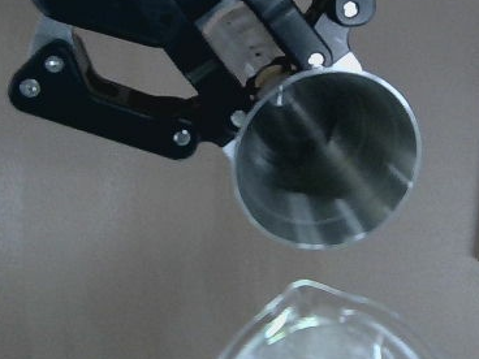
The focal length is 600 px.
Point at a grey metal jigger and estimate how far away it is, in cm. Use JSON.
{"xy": [326, 151], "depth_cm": 18.4}
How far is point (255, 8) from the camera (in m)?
0.184
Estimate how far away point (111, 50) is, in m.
0.444
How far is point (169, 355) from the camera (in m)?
0.461
